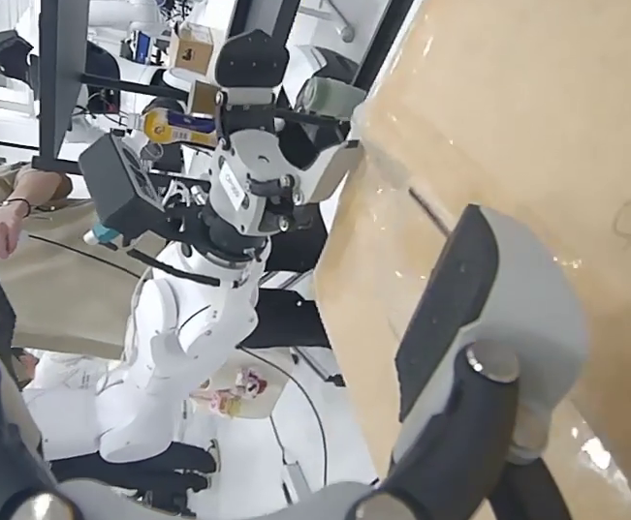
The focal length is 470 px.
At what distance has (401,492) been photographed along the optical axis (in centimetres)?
6.9

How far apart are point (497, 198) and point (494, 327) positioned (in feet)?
0.382

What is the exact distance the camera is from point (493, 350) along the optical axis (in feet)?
0.272

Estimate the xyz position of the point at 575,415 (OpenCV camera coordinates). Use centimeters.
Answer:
(7.8, 4.7, 16.2)

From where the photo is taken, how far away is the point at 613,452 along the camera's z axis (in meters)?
0.153

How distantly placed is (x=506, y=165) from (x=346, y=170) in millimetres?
121

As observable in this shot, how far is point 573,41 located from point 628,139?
0.041m

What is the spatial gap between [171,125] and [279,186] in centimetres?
52.1

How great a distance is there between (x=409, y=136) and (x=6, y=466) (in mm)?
220

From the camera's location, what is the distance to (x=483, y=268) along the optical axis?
0.093 metres

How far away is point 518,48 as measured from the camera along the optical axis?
18.1cm

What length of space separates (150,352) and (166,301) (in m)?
0.057

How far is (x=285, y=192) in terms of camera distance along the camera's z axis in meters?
0.315

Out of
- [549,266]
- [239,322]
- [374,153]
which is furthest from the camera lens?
[239,322]

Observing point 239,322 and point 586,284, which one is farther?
point 239,322

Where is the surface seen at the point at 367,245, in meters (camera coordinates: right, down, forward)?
(0.028, -0.006, 0.279)

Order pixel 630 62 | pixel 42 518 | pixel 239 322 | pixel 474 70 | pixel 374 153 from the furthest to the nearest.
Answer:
pixel 239 322 → pixel 374 153 → pixel 474 70 → pixel 630 62 → pixel 42 518

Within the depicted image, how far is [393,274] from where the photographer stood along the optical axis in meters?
0.255

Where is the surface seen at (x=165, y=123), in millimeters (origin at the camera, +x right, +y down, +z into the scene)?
(-253, -220, 744)

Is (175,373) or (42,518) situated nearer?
(42,518)

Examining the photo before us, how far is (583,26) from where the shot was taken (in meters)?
0.157

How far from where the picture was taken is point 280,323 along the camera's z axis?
1.079 m

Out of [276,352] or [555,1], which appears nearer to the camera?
[555,1]
